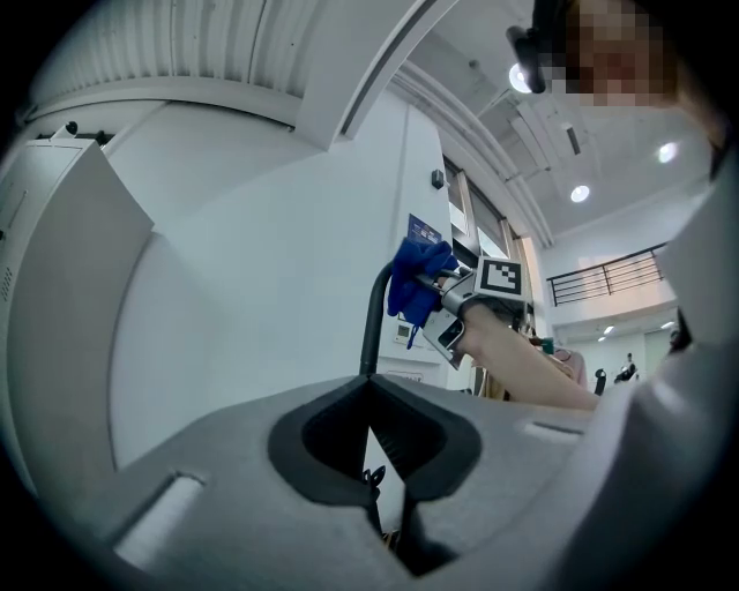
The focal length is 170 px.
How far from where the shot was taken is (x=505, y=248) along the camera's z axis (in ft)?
9.901

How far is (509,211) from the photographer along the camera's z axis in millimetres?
3076

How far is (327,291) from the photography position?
71.3cm

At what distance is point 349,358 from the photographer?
70.3cm

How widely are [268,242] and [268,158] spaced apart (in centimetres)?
48.5

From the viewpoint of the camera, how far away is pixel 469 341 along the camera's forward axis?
0.201 meters

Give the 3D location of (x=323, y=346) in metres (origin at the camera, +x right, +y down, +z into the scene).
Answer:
(-0.183, 0.212, 0.664)

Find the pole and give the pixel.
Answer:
(373, 323)

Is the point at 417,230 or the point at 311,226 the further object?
the point at 417,230

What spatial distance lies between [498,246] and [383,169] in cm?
295.2

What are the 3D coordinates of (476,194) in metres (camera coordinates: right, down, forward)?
(2.078, -1.942, 2.829)

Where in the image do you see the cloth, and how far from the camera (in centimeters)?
(415, 284), 28.0 centimeters

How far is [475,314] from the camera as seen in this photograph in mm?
197

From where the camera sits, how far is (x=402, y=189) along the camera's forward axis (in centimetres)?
105.5

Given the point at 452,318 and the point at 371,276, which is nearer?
the point at 452,318

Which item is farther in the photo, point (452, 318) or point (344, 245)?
point (344, 245)

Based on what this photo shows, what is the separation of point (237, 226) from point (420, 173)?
135.0 cm

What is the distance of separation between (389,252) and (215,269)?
791 mm

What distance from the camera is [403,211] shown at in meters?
1.005
